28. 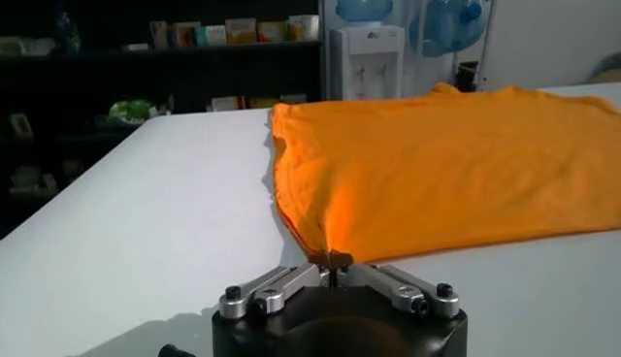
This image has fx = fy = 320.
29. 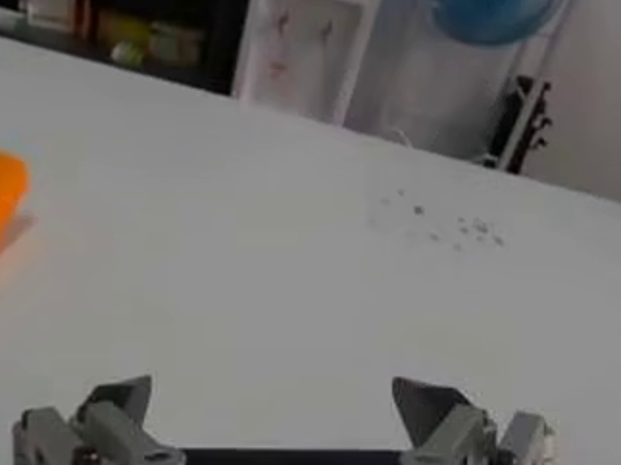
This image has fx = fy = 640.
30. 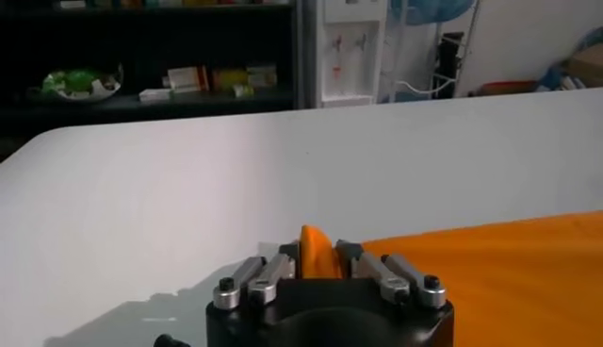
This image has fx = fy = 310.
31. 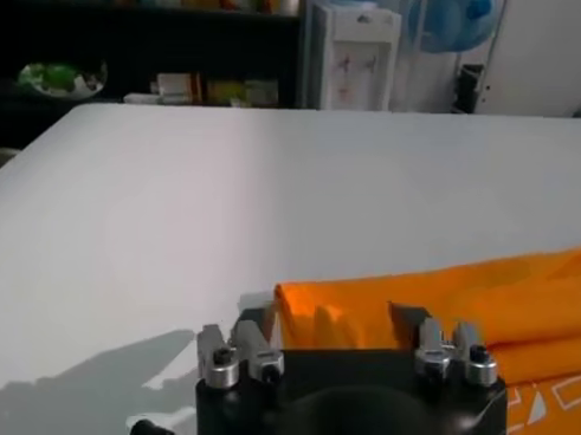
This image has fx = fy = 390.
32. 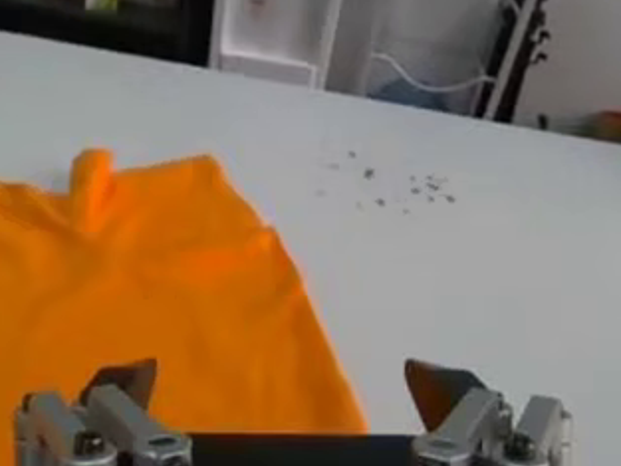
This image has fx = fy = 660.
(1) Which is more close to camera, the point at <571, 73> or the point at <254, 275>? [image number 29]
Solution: the point at <254, 275>
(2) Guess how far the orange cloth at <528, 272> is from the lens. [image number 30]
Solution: 0.21 m
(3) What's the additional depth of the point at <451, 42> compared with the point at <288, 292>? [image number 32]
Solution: 1.49 m
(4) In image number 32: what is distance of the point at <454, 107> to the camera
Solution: 1.79 m
